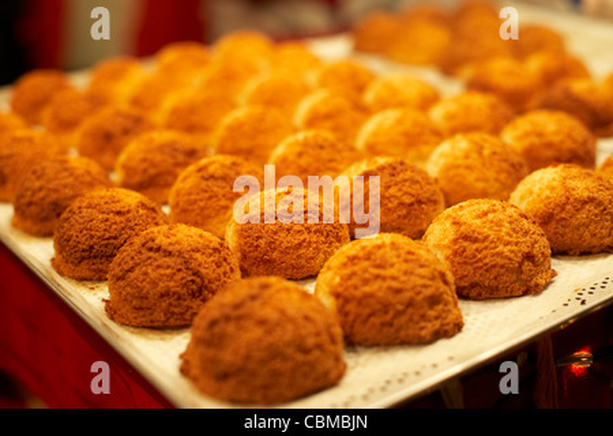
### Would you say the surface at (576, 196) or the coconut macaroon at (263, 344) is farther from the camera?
The surface at (576, 196).

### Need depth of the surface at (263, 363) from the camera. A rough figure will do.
411 millimeters.

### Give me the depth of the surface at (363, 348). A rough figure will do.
451 millimeters.

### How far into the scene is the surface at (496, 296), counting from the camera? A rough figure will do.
486 millimeters.

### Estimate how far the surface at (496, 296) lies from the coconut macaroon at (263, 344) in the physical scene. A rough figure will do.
128 millimeters.

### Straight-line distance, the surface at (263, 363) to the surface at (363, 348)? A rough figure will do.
57 millimeters.

